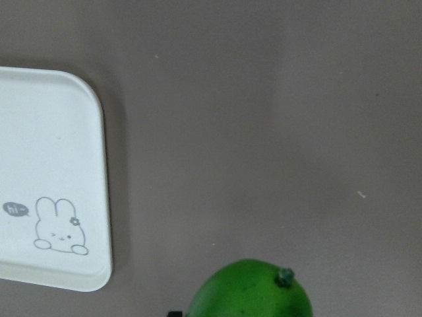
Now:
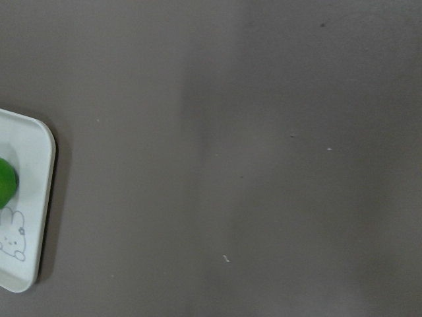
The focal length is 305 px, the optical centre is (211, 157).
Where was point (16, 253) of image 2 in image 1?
[73, 249]
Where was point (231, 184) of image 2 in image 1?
[364, 104]
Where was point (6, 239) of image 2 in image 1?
[55, 235]
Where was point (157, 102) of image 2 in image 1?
[248, 12]
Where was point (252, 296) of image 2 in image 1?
[394, 224]
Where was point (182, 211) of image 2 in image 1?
[299, 150]
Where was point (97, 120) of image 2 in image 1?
[157, 55]
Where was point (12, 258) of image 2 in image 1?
[70, 255]
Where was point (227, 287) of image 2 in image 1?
[363, 222]
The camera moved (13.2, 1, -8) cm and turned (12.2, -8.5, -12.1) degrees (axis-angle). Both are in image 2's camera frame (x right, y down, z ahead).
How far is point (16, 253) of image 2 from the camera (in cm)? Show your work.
In image 1: (73, 249)
Lens distortion: small
Without the rotation = (73, 249) rotated by (-12.2, 8.5, 12.1) degrees = (93, 289)
Parallax in x = 93 - 16 = 77 px
Pixels from centre = 93 - 211 = -118 px
Depth = (focal length * move right - pixels from centre * move ahead) / parallax = (305 * 13.2 - (-118) * (-8)) / 77 = (4026 - 944) / 77 = 3082 / 77 = 40.0 cm
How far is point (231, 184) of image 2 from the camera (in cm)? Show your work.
In image 1: (364, 104)
Lens distortion: small
Without the rotation = (364, 104) rotated by (-12.2, 8.5, 12.1) degrees = (426, 208)
Parallax in x = 426 - 231 = 195 px
Pixels from centre = 426 - 211 = 215 px
Depth = (focal length * move right - pixels from centre * move ahead) / parallax = (305 * 13.2 - 215 * (-8)) / 195 = (4026 - (-1720)) / 195 = 5746 / 195 = 29.5 cm
